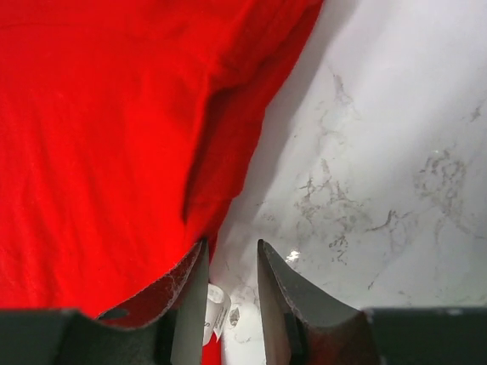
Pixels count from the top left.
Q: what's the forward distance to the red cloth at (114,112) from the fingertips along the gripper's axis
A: 6.1 centimeters
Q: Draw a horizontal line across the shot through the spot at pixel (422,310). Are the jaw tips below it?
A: no
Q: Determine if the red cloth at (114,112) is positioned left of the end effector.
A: yes
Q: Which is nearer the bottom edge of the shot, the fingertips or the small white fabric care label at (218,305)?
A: the small white fabric care label at (218,305)
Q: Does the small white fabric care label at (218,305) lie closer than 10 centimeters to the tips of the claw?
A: yes
